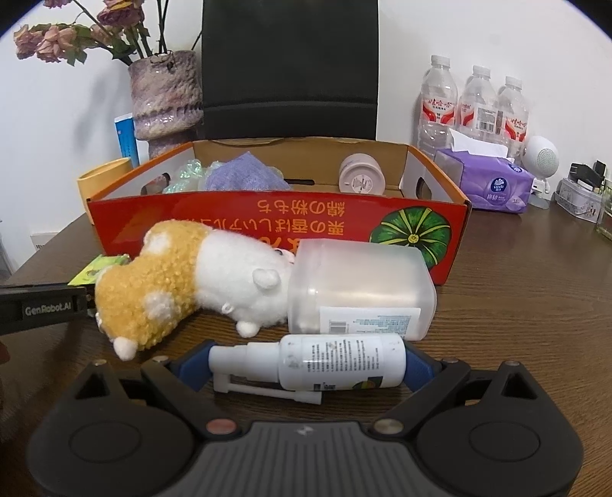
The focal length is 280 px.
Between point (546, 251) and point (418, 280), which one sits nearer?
point (418, 280)

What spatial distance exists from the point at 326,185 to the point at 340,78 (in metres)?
0.159

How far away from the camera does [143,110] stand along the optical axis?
351 millimetres

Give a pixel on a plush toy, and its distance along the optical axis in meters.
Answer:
(191, 283), 0.168 meters

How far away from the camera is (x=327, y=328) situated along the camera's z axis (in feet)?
0.524

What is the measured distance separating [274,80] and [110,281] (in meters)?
0.335

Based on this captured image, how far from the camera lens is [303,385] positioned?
117mm

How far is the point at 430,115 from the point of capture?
1.216ft

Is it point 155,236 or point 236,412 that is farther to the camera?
point 155,236

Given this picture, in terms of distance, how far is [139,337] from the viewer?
143mm

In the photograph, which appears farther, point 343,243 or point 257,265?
point 343,243

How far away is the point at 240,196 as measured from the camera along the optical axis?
188 millimetres

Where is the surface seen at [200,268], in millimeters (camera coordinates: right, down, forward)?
(-65, -5, 167)

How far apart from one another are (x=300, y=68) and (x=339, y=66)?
2.07 inches

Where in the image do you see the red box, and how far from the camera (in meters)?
(268, 226), 0.201 meters

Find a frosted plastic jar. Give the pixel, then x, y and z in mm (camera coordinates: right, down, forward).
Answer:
(359, 290), at (30, 8, 154)

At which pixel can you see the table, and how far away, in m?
(516, 306), 0.189 m

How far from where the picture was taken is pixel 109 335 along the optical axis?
0.138 metres

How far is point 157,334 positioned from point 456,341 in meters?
0.192

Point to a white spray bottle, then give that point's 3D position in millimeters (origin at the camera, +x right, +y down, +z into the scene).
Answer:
(325, 364), at (9, 37, 116)

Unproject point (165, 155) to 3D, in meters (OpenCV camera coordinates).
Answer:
(-0.189, -0.164, 0.326)

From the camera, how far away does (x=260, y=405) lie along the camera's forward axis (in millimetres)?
132
